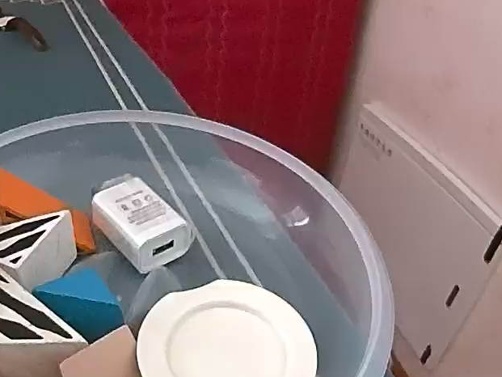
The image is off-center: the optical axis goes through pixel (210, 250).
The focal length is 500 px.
Q: Please state where the white USB power adapter is relative to the camera as three numbers (x, y, z) in centimeters, using axes x right, y down, z forward.
A: -3.8, -1.9, 22.6
